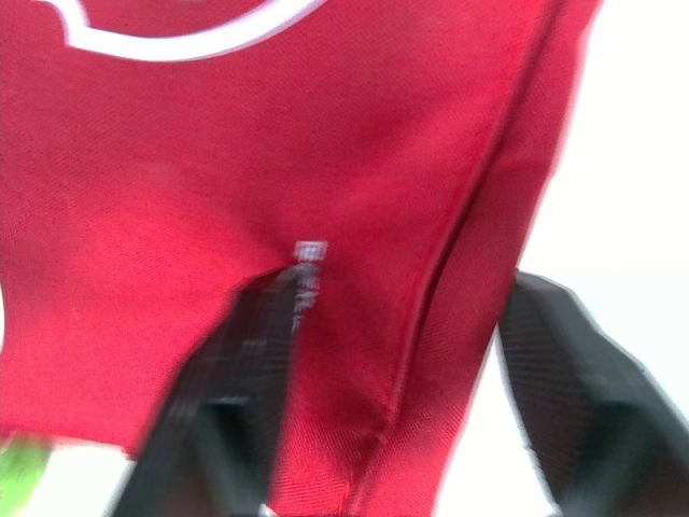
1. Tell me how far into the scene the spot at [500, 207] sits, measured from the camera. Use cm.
9.2 centimeters
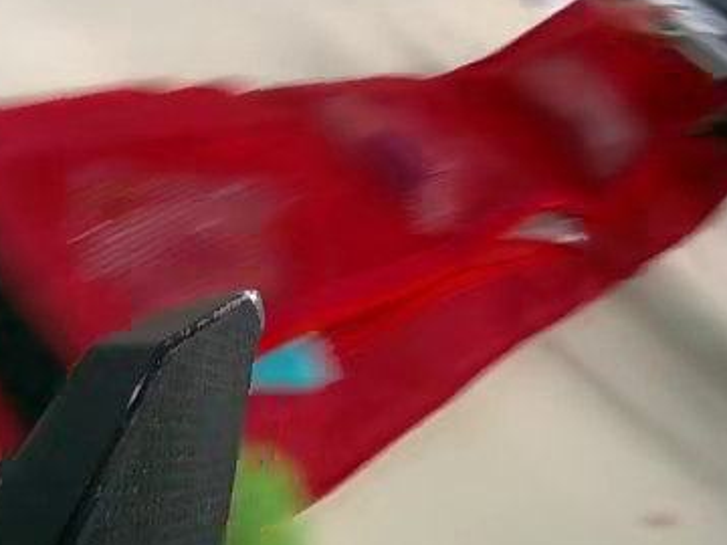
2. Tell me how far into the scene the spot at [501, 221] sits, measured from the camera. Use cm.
35.1 centimeters
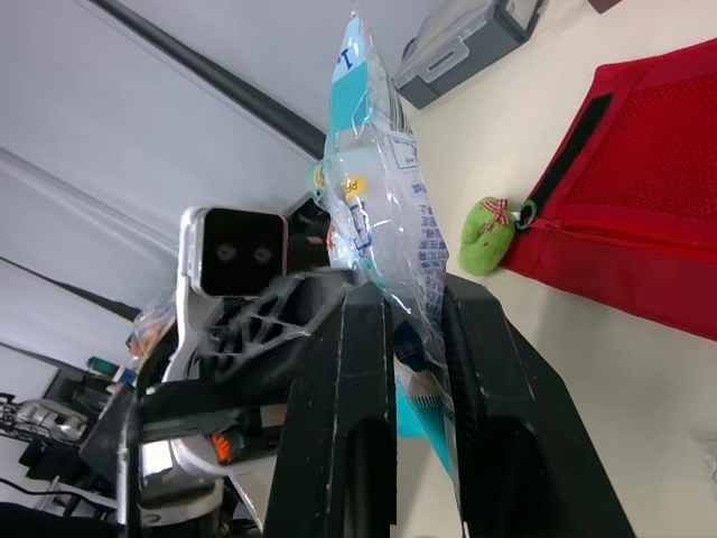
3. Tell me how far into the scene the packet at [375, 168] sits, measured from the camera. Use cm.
8.9 centimeters
